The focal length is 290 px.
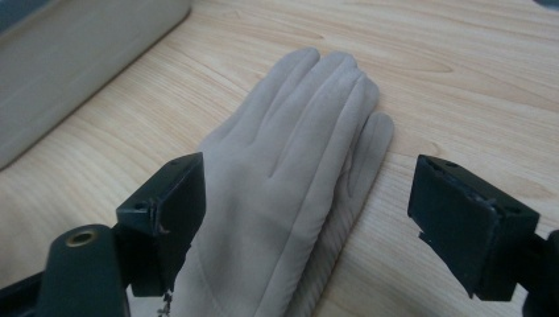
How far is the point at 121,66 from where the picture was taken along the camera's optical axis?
26.2cm

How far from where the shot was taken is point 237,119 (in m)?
0.167

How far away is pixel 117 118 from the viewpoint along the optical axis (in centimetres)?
23.4

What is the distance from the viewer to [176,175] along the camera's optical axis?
82 millimetres

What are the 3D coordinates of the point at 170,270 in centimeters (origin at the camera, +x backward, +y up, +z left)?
(-7.3, -2.9, 2.8)

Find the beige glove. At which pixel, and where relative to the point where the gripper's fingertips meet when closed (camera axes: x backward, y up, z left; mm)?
(290, 192), offset (-20, -9, 3)

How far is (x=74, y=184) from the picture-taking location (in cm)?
20.7

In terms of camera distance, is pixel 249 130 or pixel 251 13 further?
pixel 251 13

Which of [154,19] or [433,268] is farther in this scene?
[154,19]

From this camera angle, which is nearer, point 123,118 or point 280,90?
point 280,90

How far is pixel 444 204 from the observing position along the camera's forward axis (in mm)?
80

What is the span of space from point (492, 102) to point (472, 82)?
0.018 metres

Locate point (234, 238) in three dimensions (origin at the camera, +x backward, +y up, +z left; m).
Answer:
(-0.114, -0.032, 0.018)

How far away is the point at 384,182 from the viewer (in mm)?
158

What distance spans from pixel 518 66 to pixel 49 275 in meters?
0.243

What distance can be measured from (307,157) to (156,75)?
0.182m

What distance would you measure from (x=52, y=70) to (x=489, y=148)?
11.99 inches

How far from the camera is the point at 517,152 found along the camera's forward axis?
0.495ft
